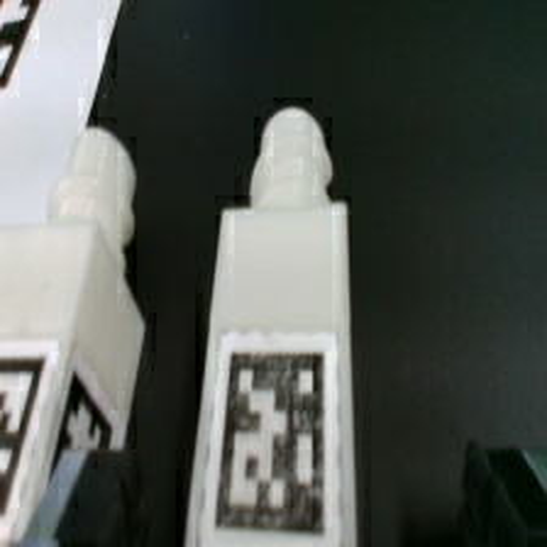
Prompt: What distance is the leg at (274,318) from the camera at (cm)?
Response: About 7.9 centimetres

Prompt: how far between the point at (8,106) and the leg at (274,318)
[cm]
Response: About 15.1 centimetres

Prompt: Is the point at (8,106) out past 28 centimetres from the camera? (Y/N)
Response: N

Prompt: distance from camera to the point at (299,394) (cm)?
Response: About 7.3 centimetres

